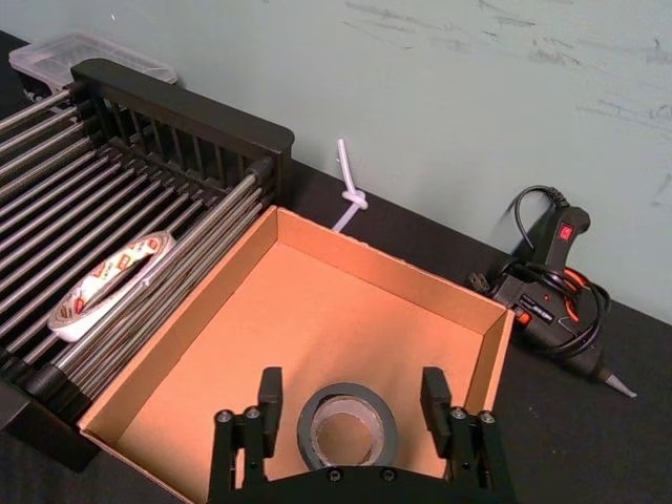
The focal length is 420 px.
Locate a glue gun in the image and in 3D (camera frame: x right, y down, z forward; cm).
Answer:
(551, 273), at (15.5, 1.1, 29.8)

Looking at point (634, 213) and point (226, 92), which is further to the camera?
point (226, 92)

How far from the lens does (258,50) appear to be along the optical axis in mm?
382

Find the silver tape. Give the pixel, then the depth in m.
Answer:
[347,425], 0.268 m

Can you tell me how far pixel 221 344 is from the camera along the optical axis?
11.63 inches

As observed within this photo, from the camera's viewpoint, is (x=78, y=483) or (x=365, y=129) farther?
(x=365, y=129)

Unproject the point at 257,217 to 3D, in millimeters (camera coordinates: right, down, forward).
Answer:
(-65, -32, 332)

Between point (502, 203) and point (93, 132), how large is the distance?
0.381 metres

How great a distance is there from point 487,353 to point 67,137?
1.296ft

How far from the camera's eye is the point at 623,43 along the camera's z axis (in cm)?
24.7

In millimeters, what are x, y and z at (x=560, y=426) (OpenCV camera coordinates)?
(152, 116, 281)

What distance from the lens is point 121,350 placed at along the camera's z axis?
0.236 m

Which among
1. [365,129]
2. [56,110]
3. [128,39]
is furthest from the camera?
[128,39]

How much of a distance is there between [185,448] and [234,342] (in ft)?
0.246

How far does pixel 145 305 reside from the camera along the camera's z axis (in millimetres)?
239

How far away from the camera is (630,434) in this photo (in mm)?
282

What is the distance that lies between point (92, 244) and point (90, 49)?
10.11 inches

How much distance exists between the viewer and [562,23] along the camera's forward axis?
0.256m

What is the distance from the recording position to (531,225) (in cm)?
36.0
